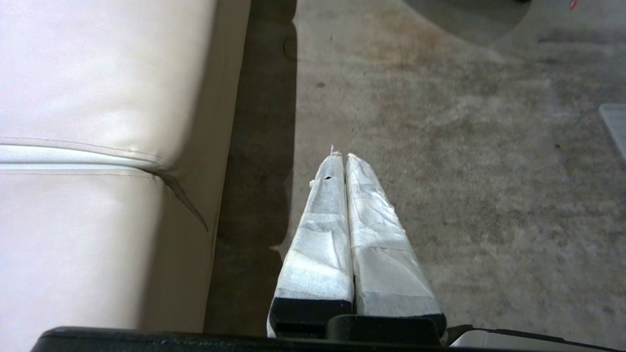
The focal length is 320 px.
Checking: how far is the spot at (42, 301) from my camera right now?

roughly 9.2 inches

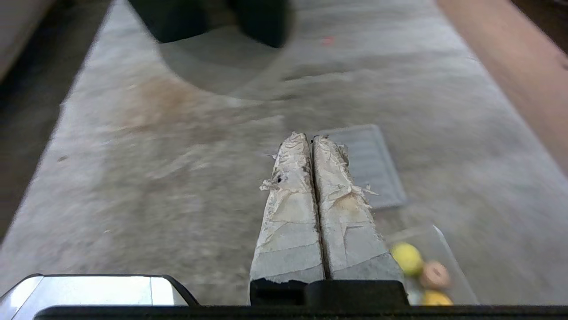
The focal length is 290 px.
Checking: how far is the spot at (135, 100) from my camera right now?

roughly 39.9 inches

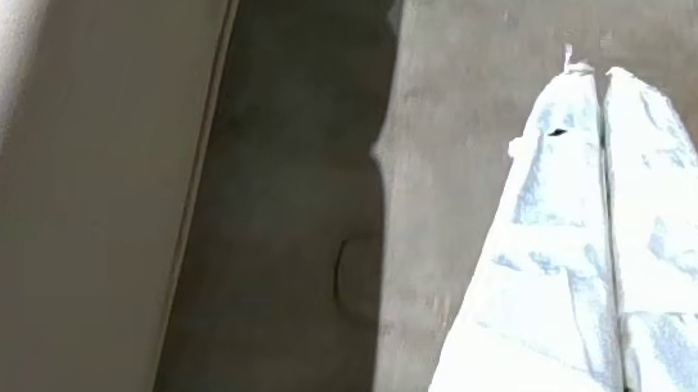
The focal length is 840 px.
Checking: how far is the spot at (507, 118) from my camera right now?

roughly 30.3 inches

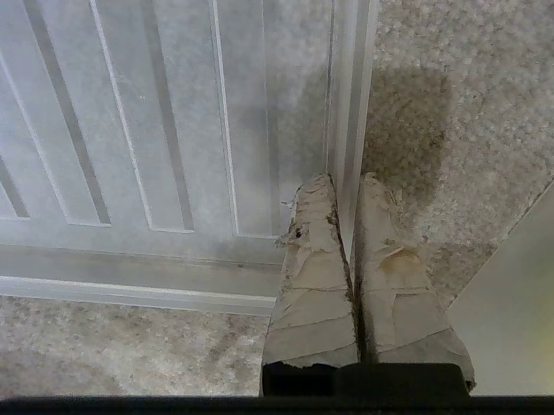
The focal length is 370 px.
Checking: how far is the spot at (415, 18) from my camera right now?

roughly 3.6 inches

